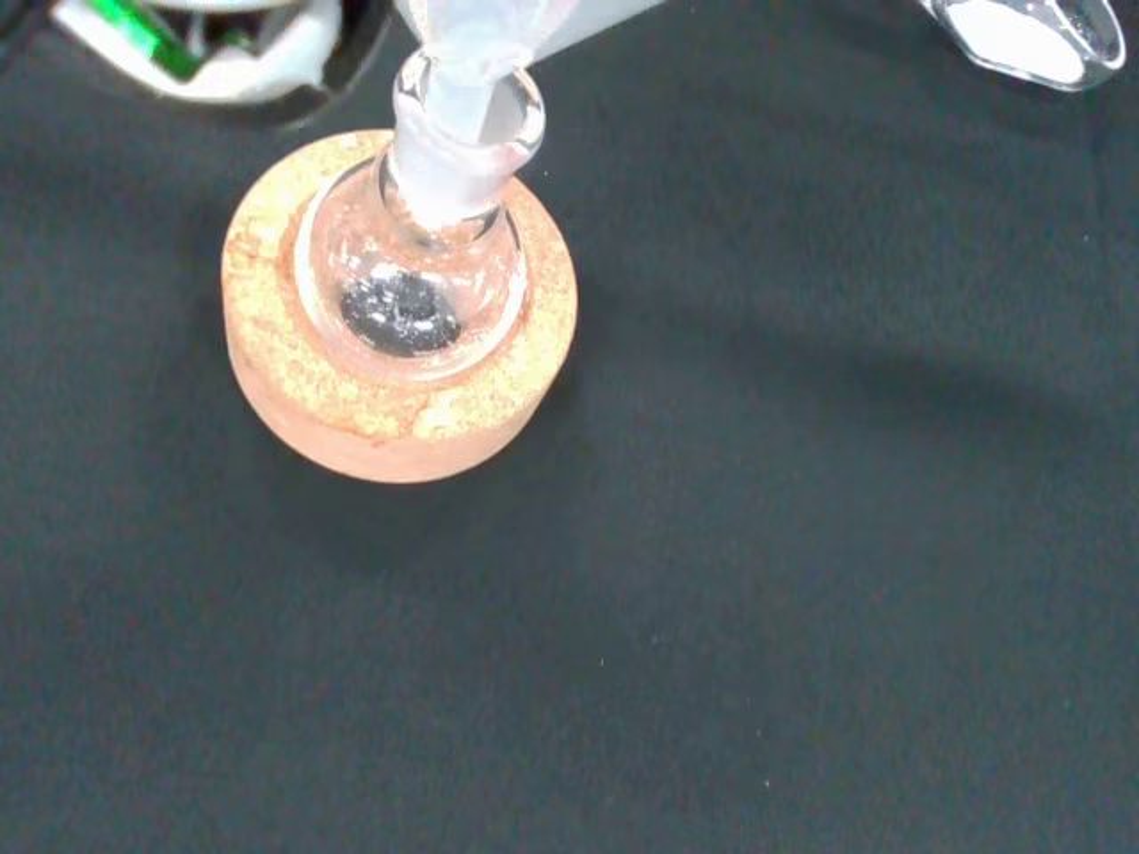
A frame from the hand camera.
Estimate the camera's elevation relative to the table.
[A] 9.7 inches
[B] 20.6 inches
A
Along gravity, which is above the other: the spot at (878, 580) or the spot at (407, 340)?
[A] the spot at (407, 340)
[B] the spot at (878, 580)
A
